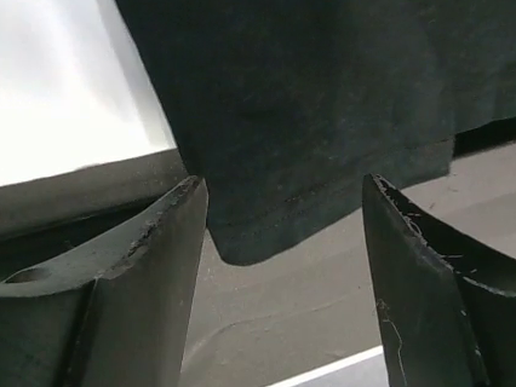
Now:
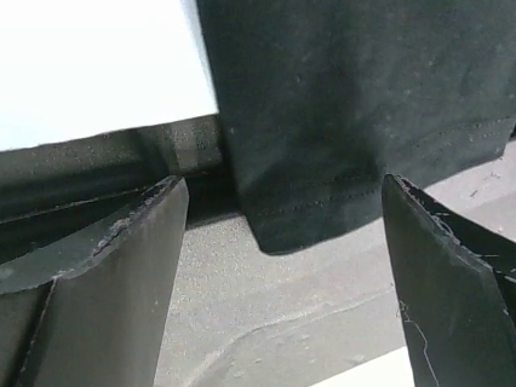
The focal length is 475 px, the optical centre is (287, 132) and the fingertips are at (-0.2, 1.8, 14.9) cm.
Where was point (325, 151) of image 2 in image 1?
[275, 176]
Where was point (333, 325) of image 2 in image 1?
[308, 322]
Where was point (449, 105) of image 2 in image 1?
[385, 132]
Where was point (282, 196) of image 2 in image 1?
[243, 217]
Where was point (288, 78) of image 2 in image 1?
[234, 115]
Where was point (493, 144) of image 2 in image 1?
[437, 163]
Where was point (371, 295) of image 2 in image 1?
[341, 296]
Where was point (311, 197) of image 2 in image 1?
[268, 216]
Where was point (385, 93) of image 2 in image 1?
[319, 122]
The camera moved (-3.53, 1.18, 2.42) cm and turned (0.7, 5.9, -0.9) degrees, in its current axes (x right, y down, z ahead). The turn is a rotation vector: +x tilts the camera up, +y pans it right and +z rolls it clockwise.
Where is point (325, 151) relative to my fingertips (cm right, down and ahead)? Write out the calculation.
Match in image 1: (275, 176)
Lens distortion: small
With the camera's turn undone = (275, 176) rotated by (-0.7, -5.9, 0.9) degrees = (225, 182)
Parallax in x = 225 − 325 = -100 px
Pixels from centre = 225 − 287 = -62 px
Depth = (focal length × move right − pixels from centre × move ahead) / parallax = (475 × (-3.53) − (-62) × 2.42) / (-100) = (-1676.75 − (-150.04)) / (-100) = -1526.71 / (-100) = 15.3 cm
Right of the camera = (x − centre x) × depth / focal length = (325 − 287) × 15.3 / 475 = 1.2 cm
Down from the camera = (y − centre y) × depth / focal length = (151 − 132) × 15.3 / 475 = 0.6 cm
From the fingertips = (right, down, depth) − fingertips = (1.2, 0.6, 15.3) − (-0.2, 1.8, 14.9) = (1.4, -1.2, 0.4) cm
Would closing now pinch that exact spot? maybe
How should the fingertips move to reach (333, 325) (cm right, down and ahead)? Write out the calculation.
Match in image 1: (308, 322)
Lens distortion: small
With the camera's turn undone = (308, 322) rotated by (-0.7, -5.9, 0.9) degrees = (256, 329)
Parallax in x = 256 − 333 = -77 px
Pixels from centre = 256 − 287 = -31 px
Depth = (focal length × move right − pixels from centre × move ahead) / parallax = (475 × (-3.53) − (-31) × 2.42) / (-77) = (-1676.75 − (-75.02)) / (-77) = -1601.73 / (-77) = 20.8 cm
Right of the camera = (x − centre x) × depth / focal length = (333 − 287) × 20.8 / 475 = 2.0 cm
Down from the camera = (y − centre y) × depth / focal length = (325 − 132) × 20.8 / 475 = 8.5 cm
From the fingertips = (right, down, depth) − fingertips = (2.0, 8.5, 20.8) − (-0.2, 1.8, 14.9) = (2.2, 6.7, 5.9) cm
Would closing now pinch that exact spot? no
